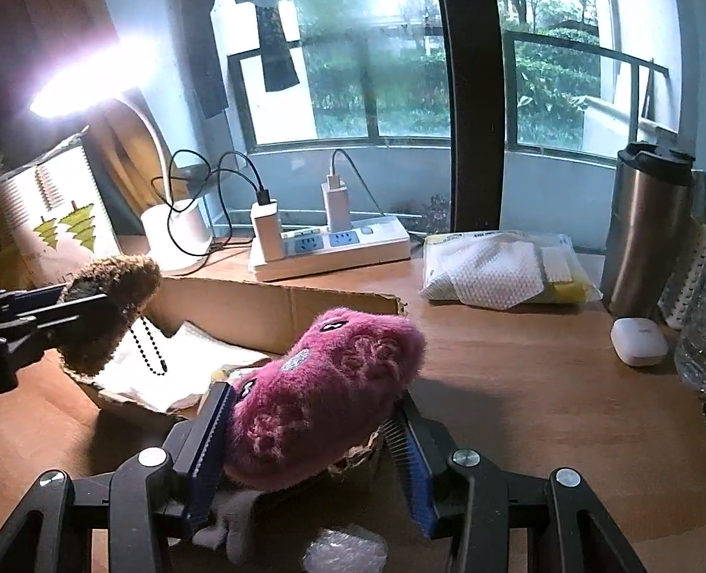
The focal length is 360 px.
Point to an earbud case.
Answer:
(639, 342)

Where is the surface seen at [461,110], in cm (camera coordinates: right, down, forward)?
(14.4, -22.3, 40.4)

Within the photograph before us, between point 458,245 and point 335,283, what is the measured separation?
0.142 m

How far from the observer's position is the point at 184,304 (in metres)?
0.310

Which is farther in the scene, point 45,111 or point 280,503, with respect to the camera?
point 45,111

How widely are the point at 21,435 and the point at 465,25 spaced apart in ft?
2.214

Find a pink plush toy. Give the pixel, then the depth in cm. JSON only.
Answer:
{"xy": [319, 392], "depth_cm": 9.5}

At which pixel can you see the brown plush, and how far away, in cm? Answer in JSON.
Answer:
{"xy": [125, 277], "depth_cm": 15.5}

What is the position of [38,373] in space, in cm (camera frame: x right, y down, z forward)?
(-36.3, 10.2, 28.8)

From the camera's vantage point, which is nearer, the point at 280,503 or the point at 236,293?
the point at 280,503

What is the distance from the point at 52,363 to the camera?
30.4cm

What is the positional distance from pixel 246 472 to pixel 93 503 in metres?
0.043

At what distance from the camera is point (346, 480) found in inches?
6.76

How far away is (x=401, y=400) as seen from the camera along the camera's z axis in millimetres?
105

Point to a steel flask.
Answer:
(651, 223)

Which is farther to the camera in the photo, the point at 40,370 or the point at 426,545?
the point at 40,370

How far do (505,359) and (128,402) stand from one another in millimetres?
286

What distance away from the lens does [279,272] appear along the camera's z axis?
0.404 metres

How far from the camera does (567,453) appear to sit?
0.653ft

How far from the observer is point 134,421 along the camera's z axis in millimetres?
224

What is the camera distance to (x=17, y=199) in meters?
0.288
